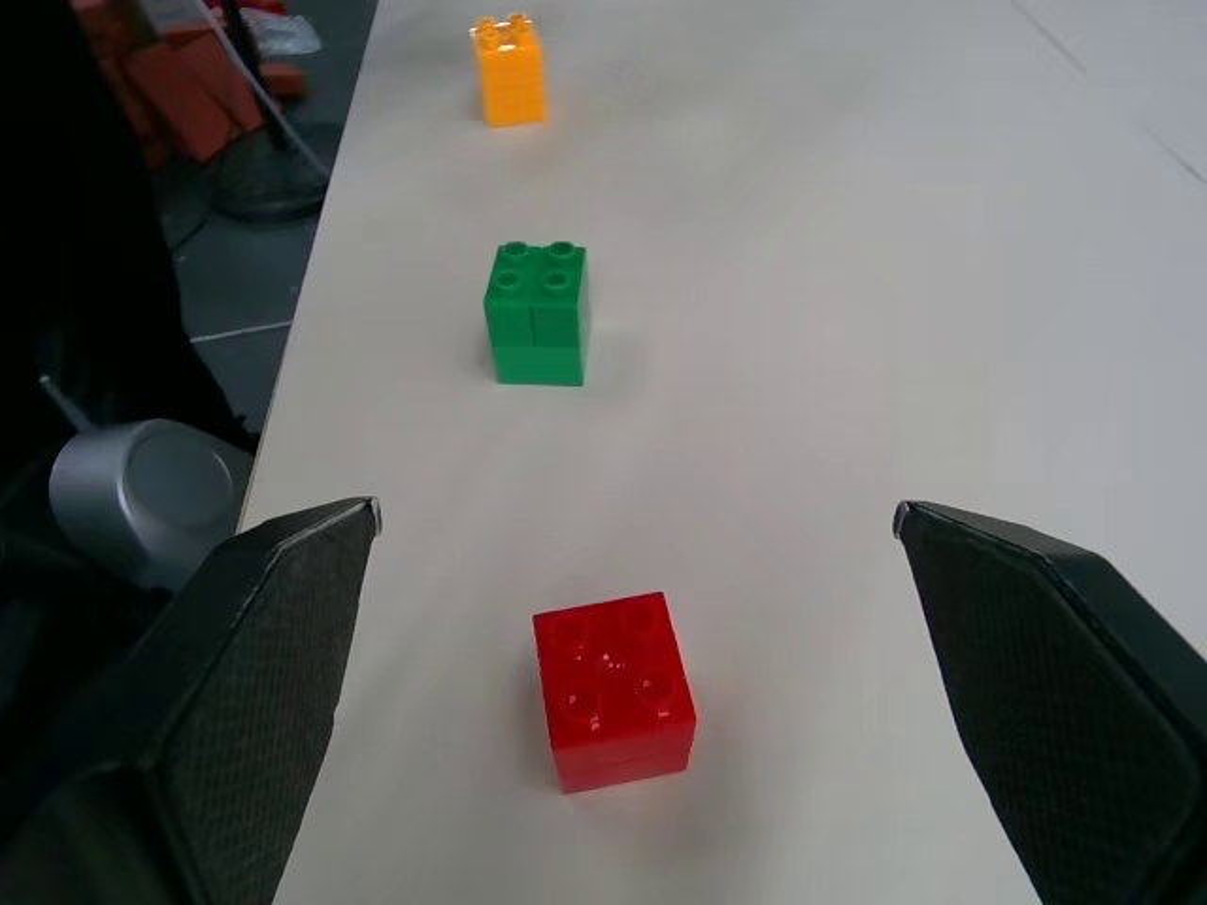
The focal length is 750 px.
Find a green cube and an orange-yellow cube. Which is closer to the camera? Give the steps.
Green cube: pixel (534, 313), depth ≈ 23.4 cm
Orange-yellow cube: pixel (508, 70), depth ≈ 34.9 cm
Compare the depths: 23.4 < 34.9
Answer: green cube
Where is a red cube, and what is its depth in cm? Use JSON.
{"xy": [611, 691], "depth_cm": 15.6}
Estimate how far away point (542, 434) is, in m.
0.25
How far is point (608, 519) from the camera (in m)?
0.23
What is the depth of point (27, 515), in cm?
35.5
